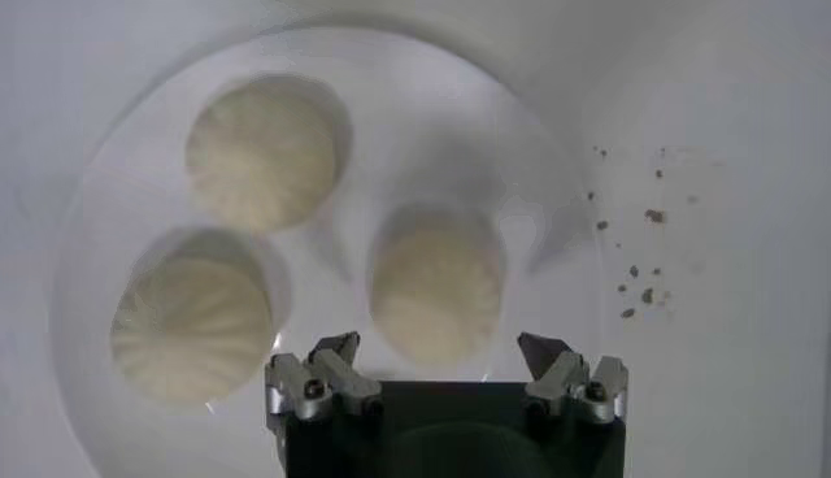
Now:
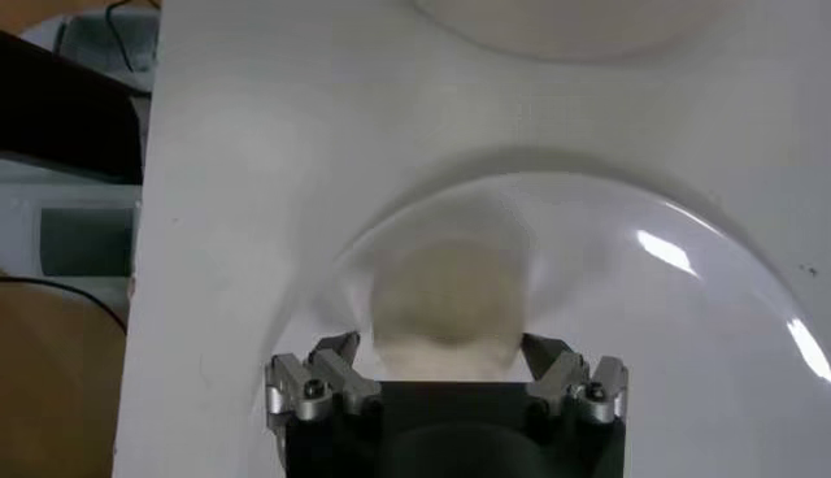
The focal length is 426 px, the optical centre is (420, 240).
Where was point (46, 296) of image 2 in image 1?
out of view
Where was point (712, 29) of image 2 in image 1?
out of view
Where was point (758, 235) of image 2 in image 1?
[562, 117]
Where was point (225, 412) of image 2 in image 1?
[45, 242]
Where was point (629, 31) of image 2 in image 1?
out of view
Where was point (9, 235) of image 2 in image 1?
out of view
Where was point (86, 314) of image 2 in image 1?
out of view
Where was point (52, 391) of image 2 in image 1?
out of view
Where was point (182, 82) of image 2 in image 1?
out of view
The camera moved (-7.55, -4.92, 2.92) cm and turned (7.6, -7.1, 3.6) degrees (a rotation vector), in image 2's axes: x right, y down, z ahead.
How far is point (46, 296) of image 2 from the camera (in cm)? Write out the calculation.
Match in image 1: out of view, so can't triangulate
Depth ≈ 99.4 cm
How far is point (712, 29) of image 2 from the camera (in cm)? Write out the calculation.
Match in image 1: out of view, so can't triangulate
Depth ≈ 26.7 cm
